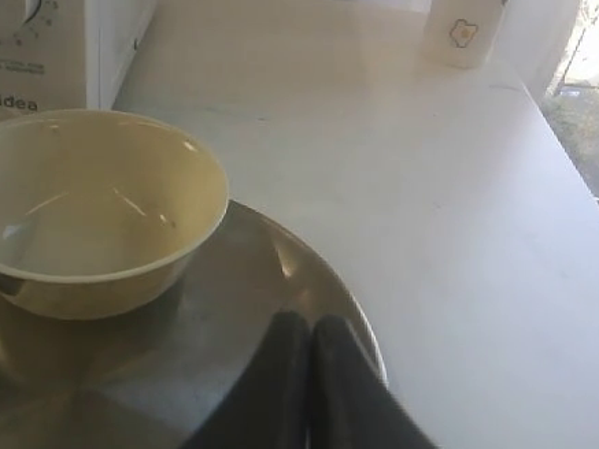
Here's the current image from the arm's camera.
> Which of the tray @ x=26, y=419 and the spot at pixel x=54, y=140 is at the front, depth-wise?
The tray @ x=26, y=419 is in front.
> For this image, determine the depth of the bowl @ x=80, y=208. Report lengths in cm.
35.4 centimeters.
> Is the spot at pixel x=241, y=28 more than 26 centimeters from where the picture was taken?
Yes
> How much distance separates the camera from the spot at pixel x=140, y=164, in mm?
About 355 millimeters from the camera.
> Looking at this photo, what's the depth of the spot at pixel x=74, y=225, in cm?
Close to 34.9 centimeters.
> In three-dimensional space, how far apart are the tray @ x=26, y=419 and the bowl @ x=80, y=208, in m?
Around 0.121 meters.
